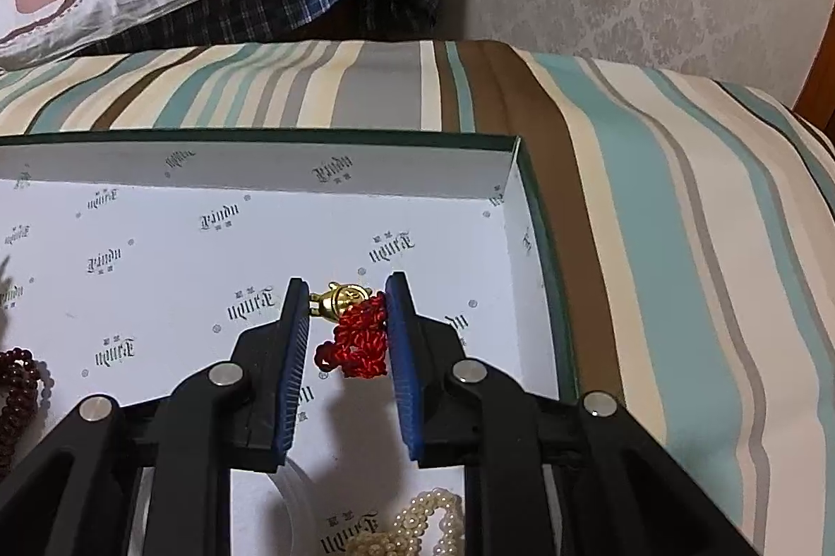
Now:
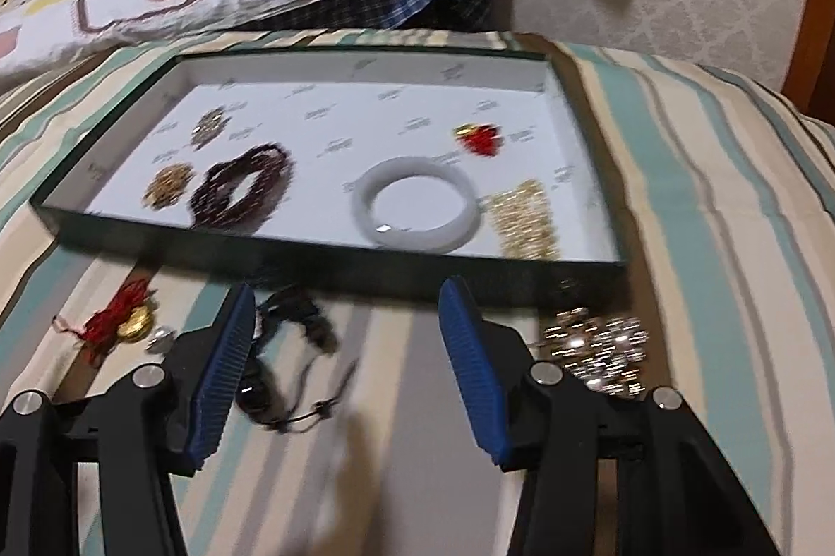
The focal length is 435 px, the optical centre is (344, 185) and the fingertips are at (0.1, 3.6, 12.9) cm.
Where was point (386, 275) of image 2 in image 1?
out of view
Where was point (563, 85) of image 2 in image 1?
[536, 190]
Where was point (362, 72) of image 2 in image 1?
[183, 171]
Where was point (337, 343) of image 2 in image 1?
out of view
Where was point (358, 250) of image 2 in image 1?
out of view
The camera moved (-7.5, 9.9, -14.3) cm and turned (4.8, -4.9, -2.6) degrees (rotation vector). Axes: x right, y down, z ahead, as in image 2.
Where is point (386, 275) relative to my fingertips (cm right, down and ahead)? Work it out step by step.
In image 1: out of view, so can't triangulate
Depth ≈ 18.1 cm
Right of the camera = (x - centre x) × depth / focal length = (386 - 344) × 18.1 / 435 = 1.7 cm
Down from the camera = (y - centre y) × depth / focal length = (275 - 185) × 18.1 / 435 = 3.7 cm
Offset = (right, down, depth) - fingertips = (1.7, 3.7, 18.1) - (0.1, 3.6, 12.9) = (1.6, 0.1, 5.2) cm
Would closing now pinch that exact spot? no
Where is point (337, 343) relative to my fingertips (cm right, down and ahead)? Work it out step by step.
In image 1: out of view, so can't triangulate
Depth ≈ 18.0 cm
Right of the camera ≈ -0.3 cm
Down from the camera ≈ 6.9 cm
Offset = (right, down, depth) - fingertips = (-0.3, 6.9, 18.0) - (0.1, 3.6, 12.9) = (-0.4, 3.3, 5.1) cm
Would closing now pinch that exact spot? no
